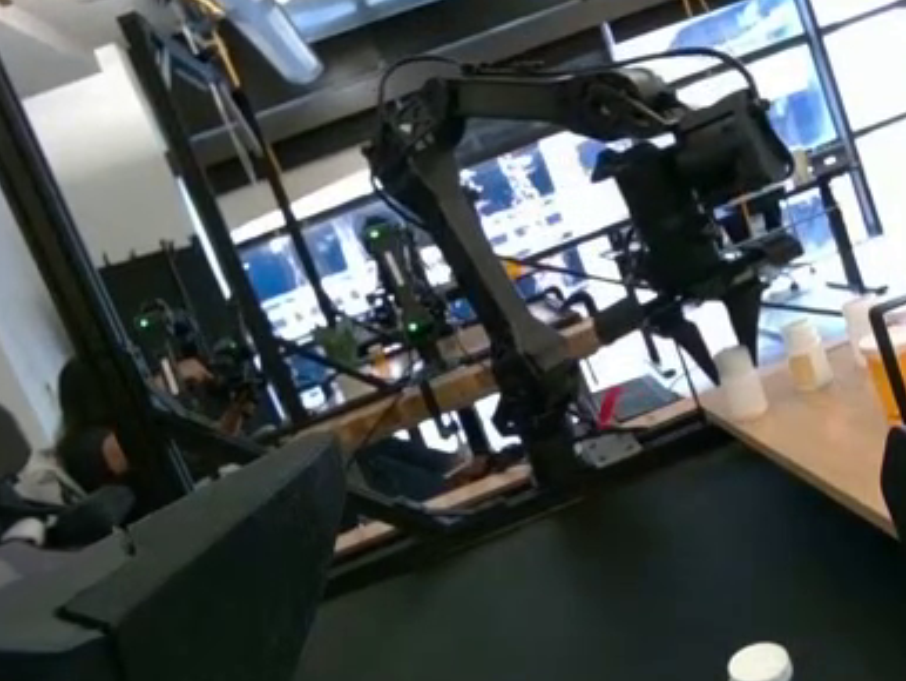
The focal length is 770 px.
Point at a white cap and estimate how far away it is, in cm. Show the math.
Pixel: (763, 663)
Edge pixels: (728, 670), (792, 670)
Size in the image = 792 - 728 = 64 px
Real size ≈ 2.7 cm
Depth = focal length · real size / size in the image = 770 · 2.7 / 64 = 32.5 cm
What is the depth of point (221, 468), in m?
0.764
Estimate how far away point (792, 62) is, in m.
4.255
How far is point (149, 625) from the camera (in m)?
0.064
